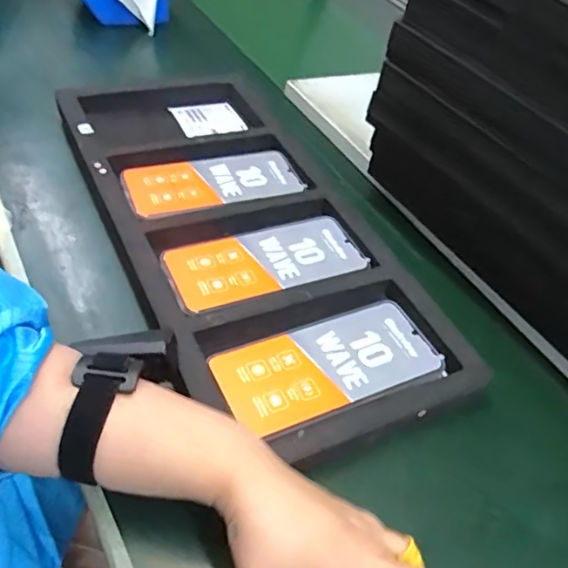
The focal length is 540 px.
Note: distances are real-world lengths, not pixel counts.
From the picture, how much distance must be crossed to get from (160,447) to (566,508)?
29.4cm

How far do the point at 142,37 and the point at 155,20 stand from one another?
3.0 centimetres

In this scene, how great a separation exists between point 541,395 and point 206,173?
0.368m

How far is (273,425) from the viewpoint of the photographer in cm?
35.6

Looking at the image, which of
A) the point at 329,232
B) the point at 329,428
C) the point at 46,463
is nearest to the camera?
the point at 46,463

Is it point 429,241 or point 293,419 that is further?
point 429,241

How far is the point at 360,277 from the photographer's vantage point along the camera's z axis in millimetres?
466

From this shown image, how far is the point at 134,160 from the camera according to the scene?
543mm

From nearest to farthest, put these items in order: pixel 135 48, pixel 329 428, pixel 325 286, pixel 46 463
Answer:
pixel 46 463
pixel 329 428
pixel 325 286
pixel 135 48

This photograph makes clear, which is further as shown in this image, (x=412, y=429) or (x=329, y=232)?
(x=329, y=232)

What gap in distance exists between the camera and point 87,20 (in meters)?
0.808

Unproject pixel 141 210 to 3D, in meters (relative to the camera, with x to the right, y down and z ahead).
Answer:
(-0.131, -0.067, 0.497)

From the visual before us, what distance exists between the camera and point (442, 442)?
39.2 centimetres

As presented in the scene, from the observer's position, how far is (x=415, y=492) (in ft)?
1.222

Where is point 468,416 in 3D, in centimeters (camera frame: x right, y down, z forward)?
(14.2, 10.3, 41.3)

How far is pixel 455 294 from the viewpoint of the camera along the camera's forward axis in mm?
509

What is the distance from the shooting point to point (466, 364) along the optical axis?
1.346ft

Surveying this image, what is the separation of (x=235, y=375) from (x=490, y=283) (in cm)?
26.0

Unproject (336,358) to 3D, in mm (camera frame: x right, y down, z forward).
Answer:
(40, 57, 405)

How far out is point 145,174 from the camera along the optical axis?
535 millimetres

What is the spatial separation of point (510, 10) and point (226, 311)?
29.1 centimetres

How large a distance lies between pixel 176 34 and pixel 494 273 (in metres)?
0.562

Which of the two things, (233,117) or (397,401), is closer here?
(397,401)
